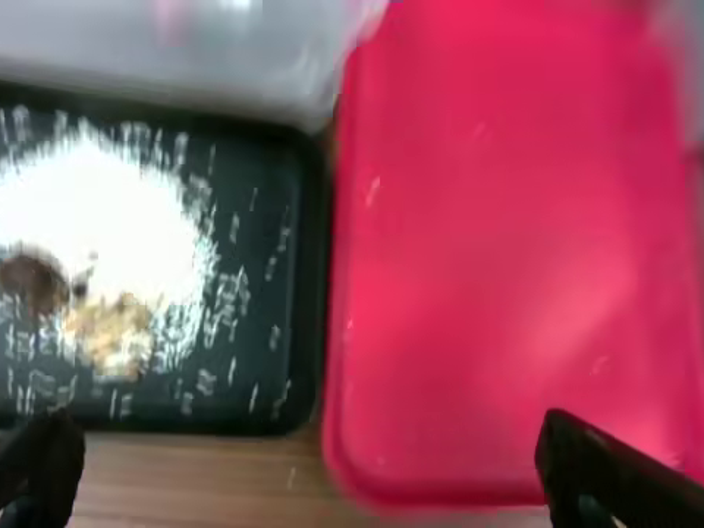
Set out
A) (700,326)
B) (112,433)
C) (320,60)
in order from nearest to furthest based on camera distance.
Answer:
(112,433)
(320,60)
(700,326)

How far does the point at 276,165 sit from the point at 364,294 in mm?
101

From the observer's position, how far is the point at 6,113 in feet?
0.846

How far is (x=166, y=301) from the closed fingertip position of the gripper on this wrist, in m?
0.202

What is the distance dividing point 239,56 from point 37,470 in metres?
0.244

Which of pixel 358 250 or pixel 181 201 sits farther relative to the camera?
pixel 358 250

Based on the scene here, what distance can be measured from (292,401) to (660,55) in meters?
0.415

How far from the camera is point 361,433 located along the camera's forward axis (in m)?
0.297

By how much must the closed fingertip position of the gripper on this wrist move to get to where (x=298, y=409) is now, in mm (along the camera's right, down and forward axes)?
(-23, 54, 191)

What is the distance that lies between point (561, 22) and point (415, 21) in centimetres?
12.8

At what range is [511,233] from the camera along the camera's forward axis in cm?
35.2

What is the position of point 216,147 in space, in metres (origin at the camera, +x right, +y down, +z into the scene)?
(-0.086, -0.073, 0.294)

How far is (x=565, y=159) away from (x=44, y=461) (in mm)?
385

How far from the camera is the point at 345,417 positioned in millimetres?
295

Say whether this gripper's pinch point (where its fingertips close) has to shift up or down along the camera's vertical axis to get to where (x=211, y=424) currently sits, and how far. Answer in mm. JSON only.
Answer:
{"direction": "down", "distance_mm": 60}

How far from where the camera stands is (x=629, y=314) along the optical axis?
0.374 meters

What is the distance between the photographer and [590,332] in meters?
0.361

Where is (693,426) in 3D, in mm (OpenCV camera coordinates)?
(253, 121, 374)

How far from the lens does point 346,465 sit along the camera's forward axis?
11.38 inches

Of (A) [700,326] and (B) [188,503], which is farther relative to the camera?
(A) [700,326]

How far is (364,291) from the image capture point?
12.21 inches

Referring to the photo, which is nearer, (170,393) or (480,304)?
(170,393)

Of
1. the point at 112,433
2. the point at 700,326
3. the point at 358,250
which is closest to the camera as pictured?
the point at 112,433

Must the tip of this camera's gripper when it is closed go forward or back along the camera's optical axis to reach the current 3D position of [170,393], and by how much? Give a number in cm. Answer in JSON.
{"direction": "forward", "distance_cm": 17.0}

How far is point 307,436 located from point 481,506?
11.9cm

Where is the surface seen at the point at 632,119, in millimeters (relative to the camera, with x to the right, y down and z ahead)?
(226, -117, 402)

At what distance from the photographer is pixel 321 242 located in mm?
291
